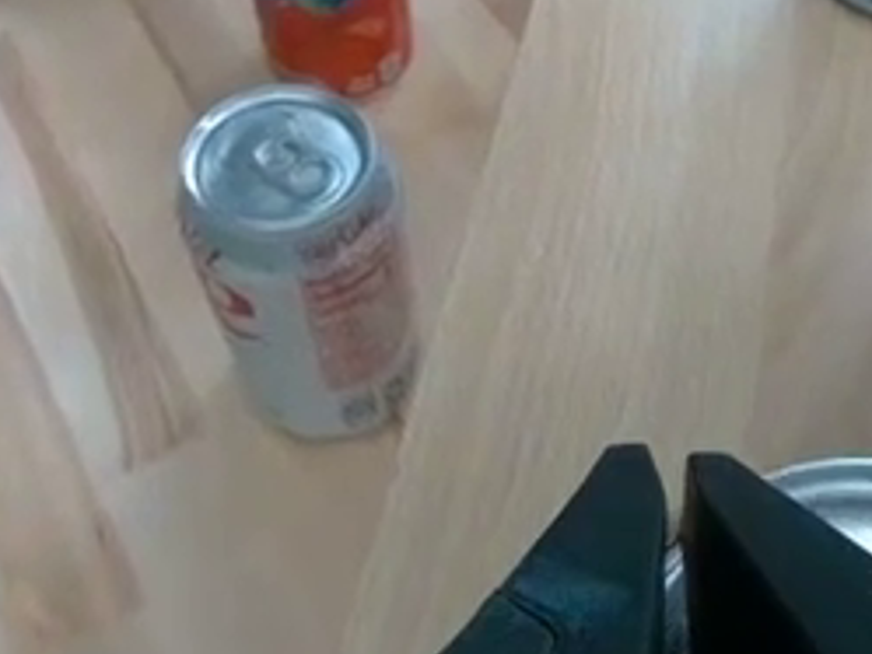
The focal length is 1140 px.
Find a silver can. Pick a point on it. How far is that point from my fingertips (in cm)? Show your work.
Where the fingertips would meet: at (696, 510), depth ≈ 10.9 cm
Silver can: at (292, 211), depth ≈ 31.5 cm
Ahead = object depth - fingertip depth = 31.5 - 10.9 = 20.6 cm
Right of the fingertips ≈ -9.1 cm
Down from the fingertips ≈ -4.7 cm
Total distance = sqrt(ahead^2 + right^2 + down^2) = sqrt(20.6^2 + (-9.1)^2 + (-4.7)^2) = 23.0 cm
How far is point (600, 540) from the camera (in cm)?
8.5
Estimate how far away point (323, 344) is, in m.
0.348
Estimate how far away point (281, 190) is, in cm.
31.8
